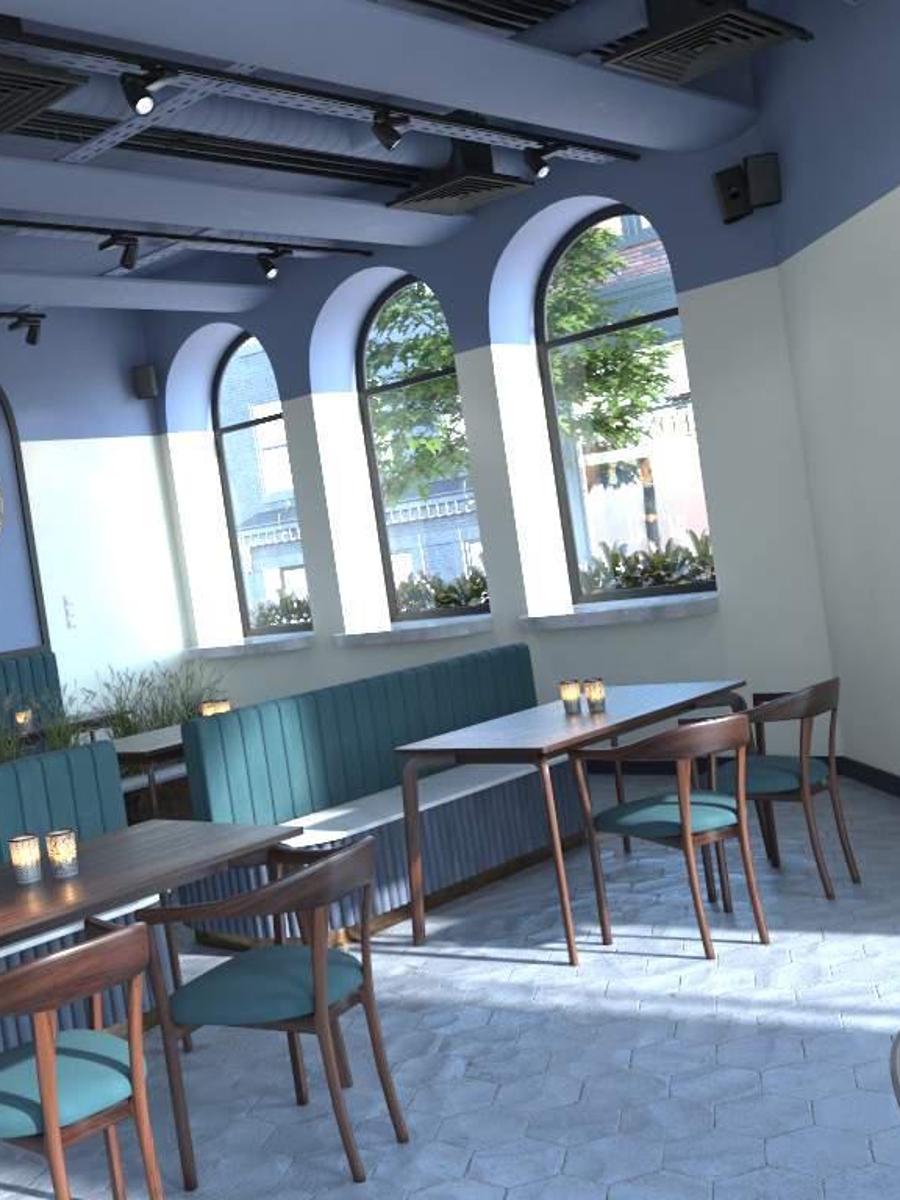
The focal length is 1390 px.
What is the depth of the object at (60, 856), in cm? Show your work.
Edges: (59, 830), (67, 877)
Actual size ≈ 13.0 cm
Apparent size = sqrt((67 - 59)^2 + (877 - 830)^2) = 48 px
Distance = focal length * actual size / apparent size = 1390 * 13.0 / 48 = 376.5 cm
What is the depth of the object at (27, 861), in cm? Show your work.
Edges: (22, 834), (31, 883)
Actual size ≈ 13.3 cm
Apparent size = sqrt((31 - 22)^2 + (883 - 834)^2) = 50 px
Distance = focal length * actual size / apparent size = 1390 * 13.3 / 50 = 369.7 cm
